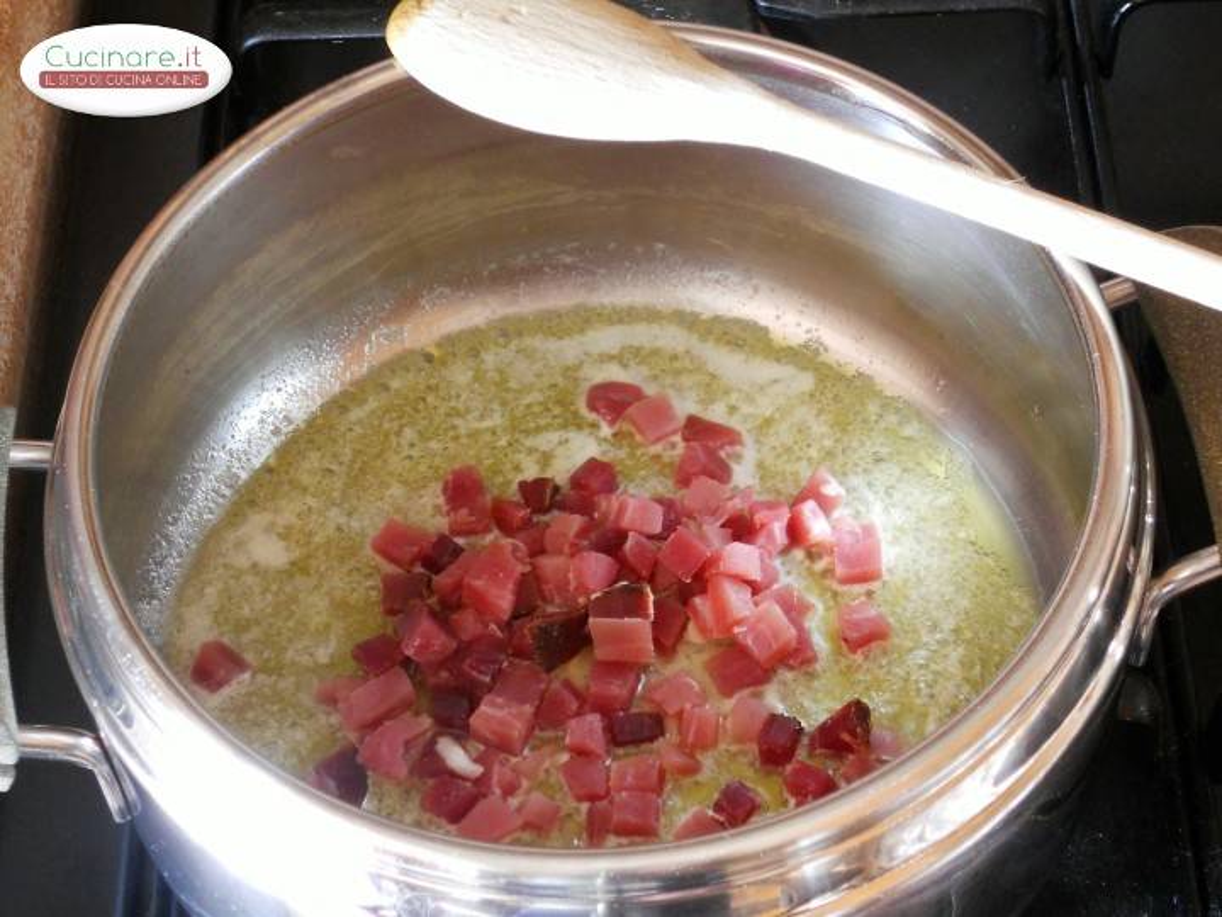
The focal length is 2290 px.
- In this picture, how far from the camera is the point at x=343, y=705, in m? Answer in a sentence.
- The photo places the point at x=343, y=705 at a depth of 0.420 m.
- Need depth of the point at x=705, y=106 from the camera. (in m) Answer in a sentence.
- From the lens, the point at x=705, y=106 is about 0.394 m away.
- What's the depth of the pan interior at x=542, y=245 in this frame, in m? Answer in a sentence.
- From where the picture was taken, the pan interior at x=542, y=245 is about 0.486 m away.
